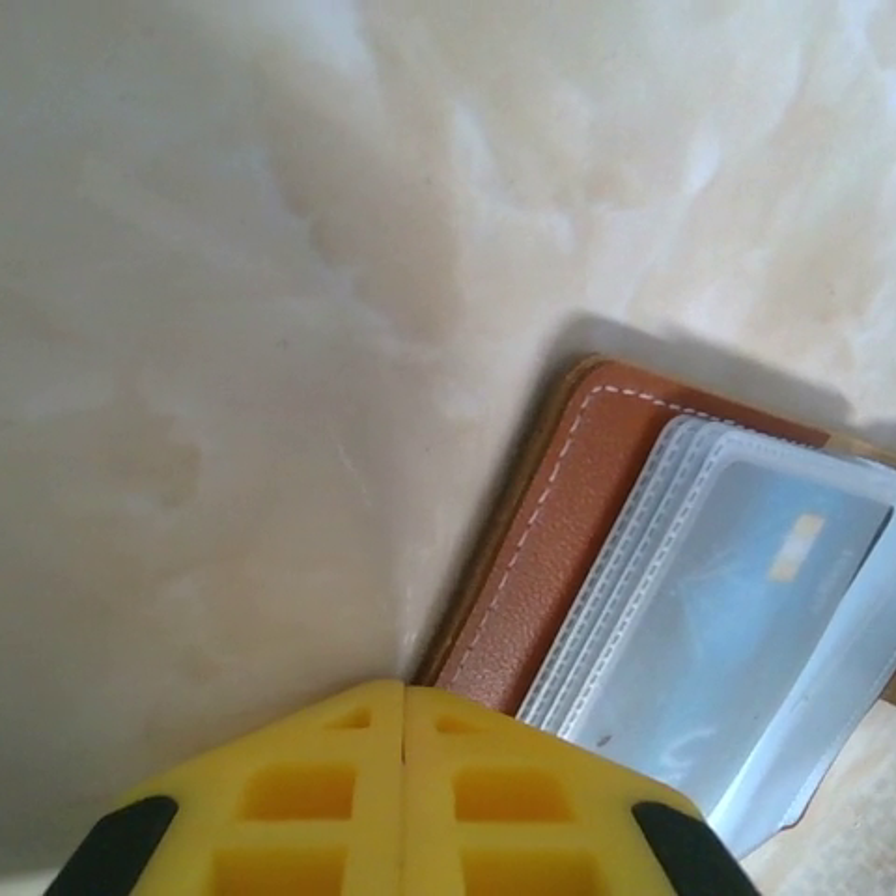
Query: Determine the displacement, expressed in the gripper frame, that brings the fingertips to the blue card at (x=743, y=602).
Result: To get to the blue card at (x=743, y=602): 51 mm to the right, 4 mm up and 20 mm forward.
Query: Distance the end effector must still advance to draw even with the holder at (x=560, y=544)?
Result: 7 mm forward.
Query: Sideways adjustment for the holder at (x=560, y=544)?
Result: Probably 19 mm to the right.
